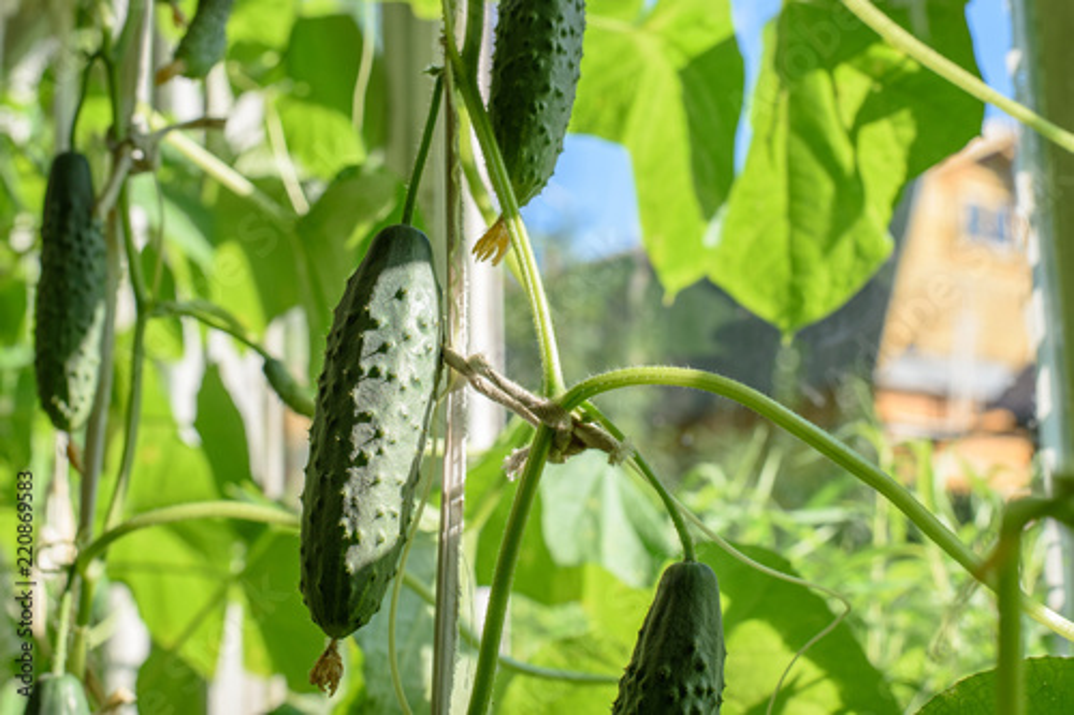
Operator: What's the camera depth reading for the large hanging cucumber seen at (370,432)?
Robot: around 17.2 inches
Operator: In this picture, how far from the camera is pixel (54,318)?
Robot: around 22.2 inches
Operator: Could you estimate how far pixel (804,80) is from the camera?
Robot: around 25.7 inches
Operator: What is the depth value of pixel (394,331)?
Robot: around 17.4 inches
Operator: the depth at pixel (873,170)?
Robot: around 25.5 inches
